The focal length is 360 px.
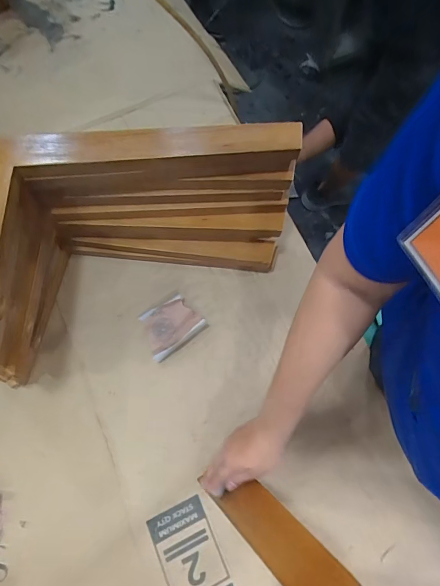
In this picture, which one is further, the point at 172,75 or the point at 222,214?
the point at 172,75

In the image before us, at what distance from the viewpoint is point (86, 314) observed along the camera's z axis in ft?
2.18

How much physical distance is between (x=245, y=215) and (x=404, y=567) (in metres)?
0.60

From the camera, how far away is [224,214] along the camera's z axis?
605mm

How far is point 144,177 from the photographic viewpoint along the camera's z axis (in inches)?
20.73

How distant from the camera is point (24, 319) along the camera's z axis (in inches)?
20.97

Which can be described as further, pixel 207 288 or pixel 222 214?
pixel 207 288

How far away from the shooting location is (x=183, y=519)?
563 mm

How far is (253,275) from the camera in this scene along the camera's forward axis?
2.291 ft

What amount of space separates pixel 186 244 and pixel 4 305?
308mm

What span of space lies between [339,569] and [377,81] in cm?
98.6

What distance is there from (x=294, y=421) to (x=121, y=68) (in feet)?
2.33

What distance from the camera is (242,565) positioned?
0.55 m

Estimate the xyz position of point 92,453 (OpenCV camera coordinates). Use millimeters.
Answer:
(-211, 265, 593)

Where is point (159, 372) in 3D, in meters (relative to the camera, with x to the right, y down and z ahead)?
(-0.108, 0.142, 0.640)

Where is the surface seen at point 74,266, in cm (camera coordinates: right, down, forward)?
(-28.5, -5.3, 69.8)

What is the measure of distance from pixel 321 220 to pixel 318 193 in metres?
0.11

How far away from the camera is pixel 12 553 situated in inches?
21.50

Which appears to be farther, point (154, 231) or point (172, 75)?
point (172, 75)

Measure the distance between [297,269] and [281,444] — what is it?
0.34 m

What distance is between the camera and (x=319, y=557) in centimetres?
36.0
